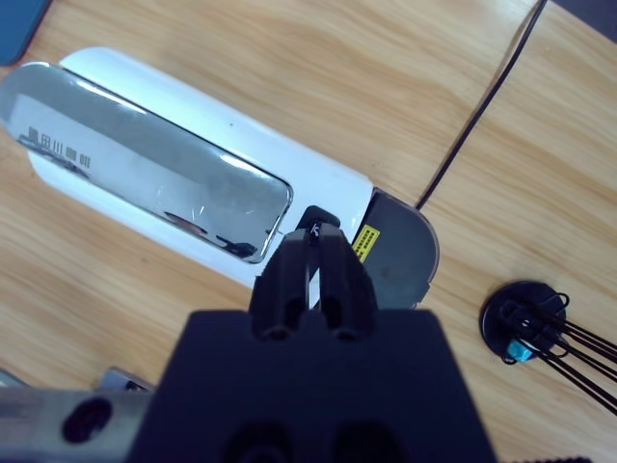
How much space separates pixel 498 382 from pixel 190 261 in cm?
45.8

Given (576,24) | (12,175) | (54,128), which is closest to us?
(54,128)

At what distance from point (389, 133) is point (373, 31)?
0.12 metres

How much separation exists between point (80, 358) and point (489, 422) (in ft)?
1.97

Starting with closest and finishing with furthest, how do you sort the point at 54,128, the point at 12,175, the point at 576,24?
the point at 54,128 → the point at 576,24 → the point at 12,175

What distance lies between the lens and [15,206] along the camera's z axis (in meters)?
0.39

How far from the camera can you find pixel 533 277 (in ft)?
1.22

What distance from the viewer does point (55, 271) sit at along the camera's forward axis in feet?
1.30

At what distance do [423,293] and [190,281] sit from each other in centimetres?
31.0

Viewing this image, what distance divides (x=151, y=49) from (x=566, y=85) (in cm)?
50.8

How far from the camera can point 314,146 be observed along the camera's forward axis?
1.180ft

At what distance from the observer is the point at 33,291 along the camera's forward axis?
0.40m

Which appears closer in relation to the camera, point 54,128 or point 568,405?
point 54,128

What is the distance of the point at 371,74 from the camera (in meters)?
0.34

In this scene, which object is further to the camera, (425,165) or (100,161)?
(425,165)

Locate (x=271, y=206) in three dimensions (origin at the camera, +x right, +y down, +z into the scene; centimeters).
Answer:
(-2.3, -2.0, 15.1)

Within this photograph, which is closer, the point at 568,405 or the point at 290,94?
the point at 290,94

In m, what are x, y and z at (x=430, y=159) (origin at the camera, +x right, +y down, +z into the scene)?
(0.142, -0.106, 0.356)

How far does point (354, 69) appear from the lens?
0.34 metres

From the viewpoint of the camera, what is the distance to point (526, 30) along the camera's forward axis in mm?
326

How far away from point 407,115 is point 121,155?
313 millimetres

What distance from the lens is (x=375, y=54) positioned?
34.1cm

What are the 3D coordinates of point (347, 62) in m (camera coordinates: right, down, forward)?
(0.038, -0.219, 0.343)
